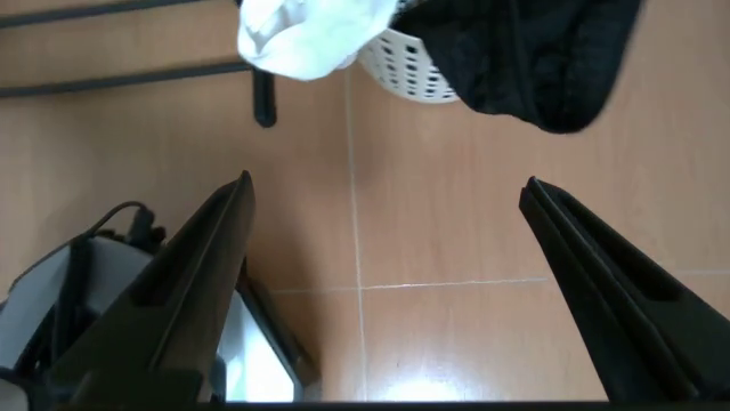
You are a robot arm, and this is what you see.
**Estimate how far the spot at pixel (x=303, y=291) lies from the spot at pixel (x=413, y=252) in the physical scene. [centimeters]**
Around 22.8 centimeters.

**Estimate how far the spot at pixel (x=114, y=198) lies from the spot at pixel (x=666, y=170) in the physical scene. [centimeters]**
Around 109.0 centimeters.

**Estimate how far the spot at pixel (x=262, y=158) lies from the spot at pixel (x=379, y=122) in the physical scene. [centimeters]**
Around 24.3 centimeters.

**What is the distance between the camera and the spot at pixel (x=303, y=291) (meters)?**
That's 0.732 meters.

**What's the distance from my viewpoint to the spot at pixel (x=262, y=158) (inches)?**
29.5 inches.

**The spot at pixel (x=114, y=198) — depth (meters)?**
0.783 meters from the camera.

